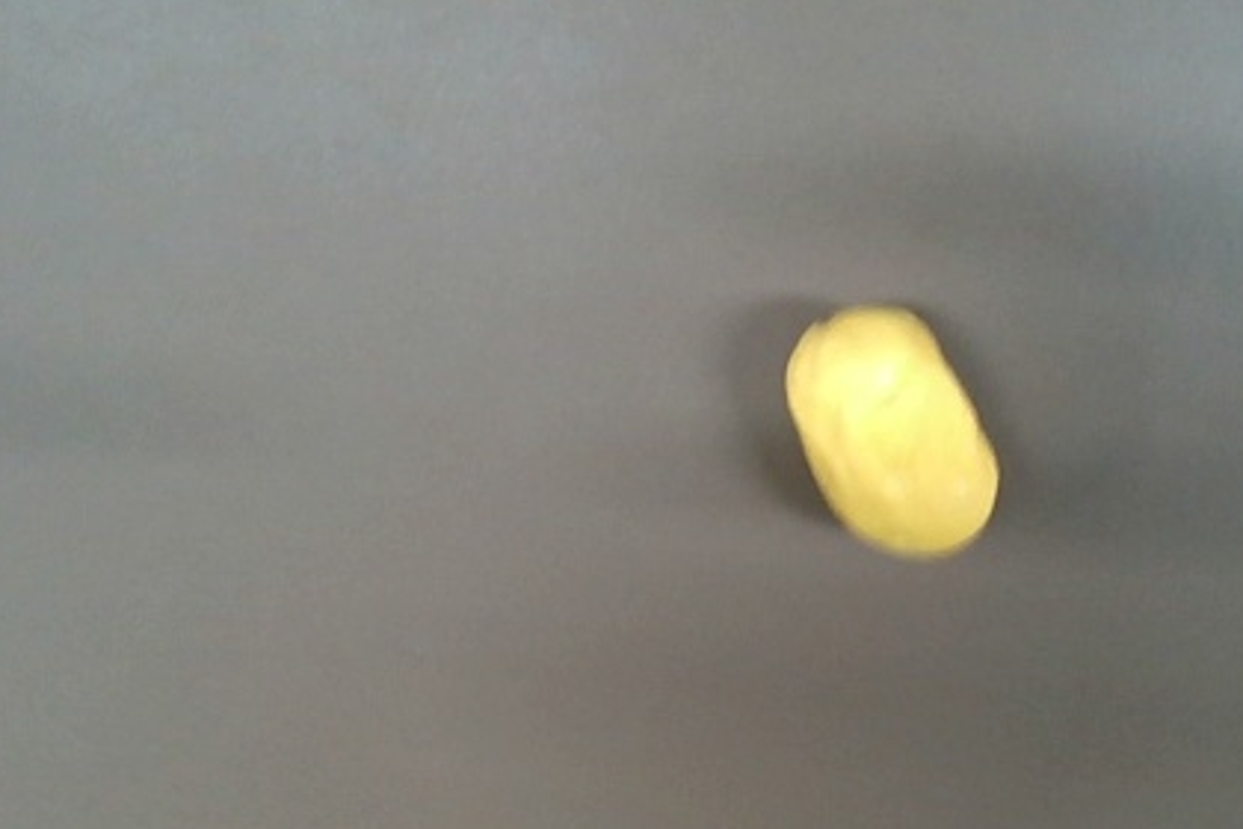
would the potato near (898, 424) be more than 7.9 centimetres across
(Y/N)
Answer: N
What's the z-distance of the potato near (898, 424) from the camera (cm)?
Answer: 34.9 centimetres
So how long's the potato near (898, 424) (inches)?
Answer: 3.5 inches
